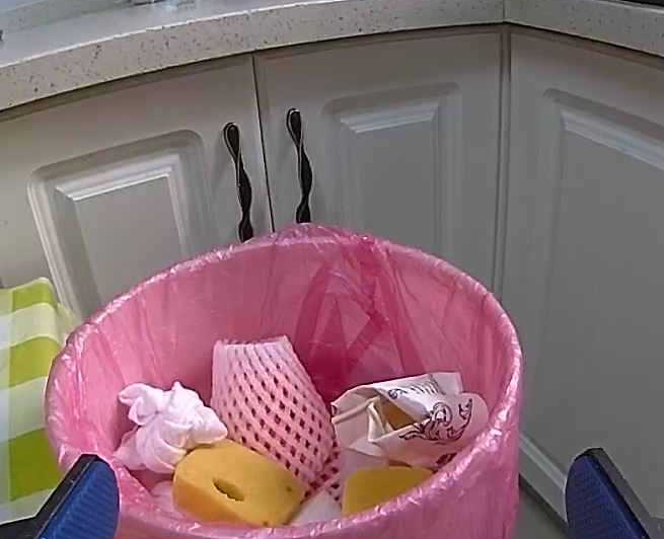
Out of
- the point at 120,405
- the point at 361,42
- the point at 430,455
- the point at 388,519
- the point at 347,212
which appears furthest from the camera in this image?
the point at 347,212

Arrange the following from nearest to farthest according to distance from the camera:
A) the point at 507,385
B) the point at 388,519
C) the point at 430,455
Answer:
the point at 388,519 → the point at 507,385 → the point at 430,455

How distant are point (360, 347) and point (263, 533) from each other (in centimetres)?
23.1

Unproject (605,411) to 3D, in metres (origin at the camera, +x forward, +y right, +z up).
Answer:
(0.693, 0.331, -0.170)

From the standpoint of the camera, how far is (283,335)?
0.429 m

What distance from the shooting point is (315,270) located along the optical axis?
406 millimetres

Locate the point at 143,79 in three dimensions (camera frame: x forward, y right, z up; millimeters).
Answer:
(536, -172, 175)

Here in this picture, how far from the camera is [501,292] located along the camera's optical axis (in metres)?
0.839

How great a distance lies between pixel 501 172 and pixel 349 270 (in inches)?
16.71

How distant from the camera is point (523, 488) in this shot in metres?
1.001

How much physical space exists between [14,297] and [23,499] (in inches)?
10.27

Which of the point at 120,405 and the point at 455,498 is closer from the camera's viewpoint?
the point at 455,498

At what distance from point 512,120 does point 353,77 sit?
214mm

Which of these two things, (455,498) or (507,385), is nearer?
(455,498)

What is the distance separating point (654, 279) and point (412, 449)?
1.262 feet

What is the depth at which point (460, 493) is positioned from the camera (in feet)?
0.737

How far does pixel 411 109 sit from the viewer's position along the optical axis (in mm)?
675

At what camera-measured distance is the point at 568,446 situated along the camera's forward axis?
78.5 centimetres

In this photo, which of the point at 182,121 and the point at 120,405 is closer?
the point at 120,405

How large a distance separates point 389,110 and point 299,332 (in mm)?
332

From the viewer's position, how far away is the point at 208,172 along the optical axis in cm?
60.6

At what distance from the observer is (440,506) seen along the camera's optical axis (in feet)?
0.721

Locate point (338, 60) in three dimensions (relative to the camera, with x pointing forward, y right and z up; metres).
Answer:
(0.608, 0.006, 0.211)
